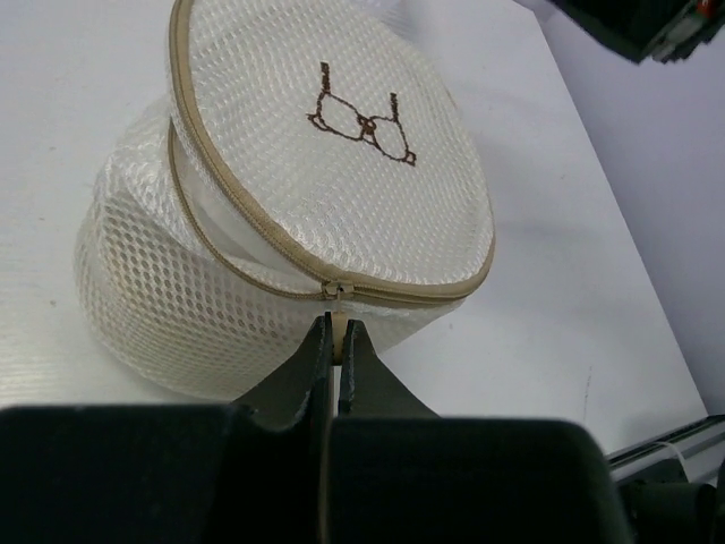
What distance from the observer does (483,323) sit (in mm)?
403

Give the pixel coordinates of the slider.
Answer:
(331, 290)

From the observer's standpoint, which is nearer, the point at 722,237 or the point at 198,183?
the point at 198,183

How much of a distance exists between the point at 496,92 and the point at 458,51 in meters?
0.07

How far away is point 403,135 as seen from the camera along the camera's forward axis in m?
0.20

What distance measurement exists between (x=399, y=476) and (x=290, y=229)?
0.12m

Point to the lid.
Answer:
(341,183)

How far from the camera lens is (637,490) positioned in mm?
399

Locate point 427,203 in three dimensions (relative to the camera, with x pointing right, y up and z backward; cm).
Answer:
(2.8, 3.0, -18.4)

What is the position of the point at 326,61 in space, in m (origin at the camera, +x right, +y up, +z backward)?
(-0.015, 0.091, -0.188)

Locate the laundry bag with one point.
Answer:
[216,307]

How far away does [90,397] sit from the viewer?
22.6 cm

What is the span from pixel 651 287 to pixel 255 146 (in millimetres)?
641

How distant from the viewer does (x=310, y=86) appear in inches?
7.02

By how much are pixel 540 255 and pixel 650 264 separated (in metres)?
0.28

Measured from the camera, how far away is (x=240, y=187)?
14.0 cm

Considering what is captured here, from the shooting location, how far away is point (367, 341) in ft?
0.40

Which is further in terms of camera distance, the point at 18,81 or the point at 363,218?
the point at 18,81

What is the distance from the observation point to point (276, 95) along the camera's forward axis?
0.17 meters

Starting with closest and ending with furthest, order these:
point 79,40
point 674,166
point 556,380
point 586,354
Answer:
1. point 79,40
2. point 556,380
3. point 586,354
4. point 674,166
